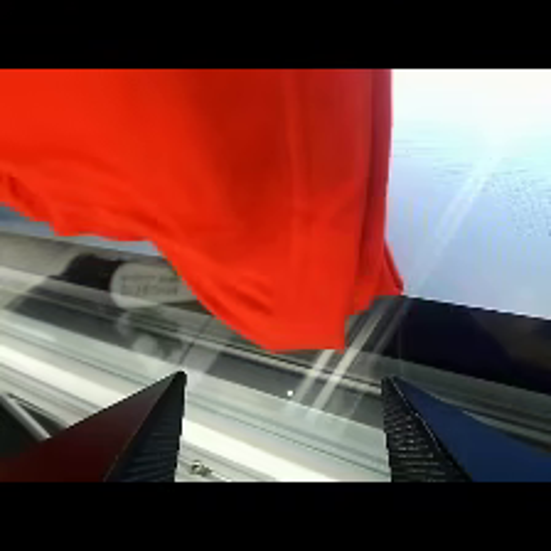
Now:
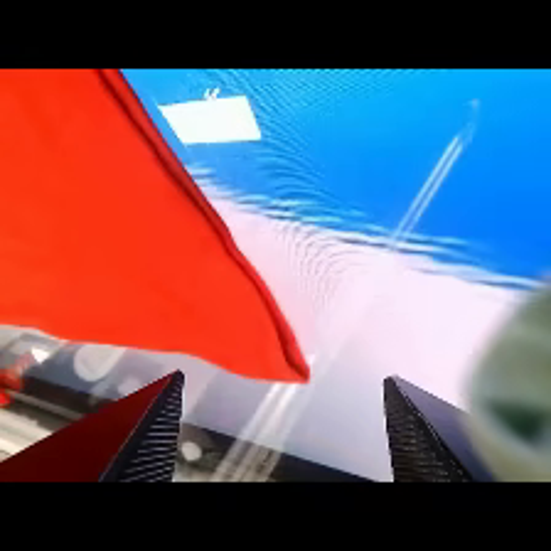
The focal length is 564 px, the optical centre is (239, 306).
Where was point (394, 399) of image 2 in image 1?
on the gripper
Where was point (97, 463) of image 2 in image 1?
on the gripper
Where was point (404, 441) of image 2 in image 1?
on the gripper
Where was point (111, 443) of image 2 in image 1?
on the gripper
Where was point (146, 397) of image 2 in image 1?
on the gripper
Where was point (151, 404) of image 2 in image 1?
on the gripper
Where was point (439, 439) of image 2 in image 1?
on the gripper
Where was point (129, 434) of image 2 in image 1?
on the gripper
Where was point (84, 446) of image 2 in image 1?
on the gripper
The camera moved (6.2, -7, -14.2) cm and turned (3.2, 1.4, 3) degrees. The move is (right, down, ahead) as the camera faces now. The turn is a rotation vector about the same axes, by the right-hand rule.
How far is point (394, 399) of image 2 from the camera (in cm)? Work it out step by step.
Same point in image 1: it moves with the camera, so can't triangulate
Depth ≈ 16.1 cm
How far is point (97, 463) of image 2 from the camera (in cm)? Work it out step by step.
Same point in image 1: it moves with the camera, so can't triangulate
Depth ≈ 11.1 cm
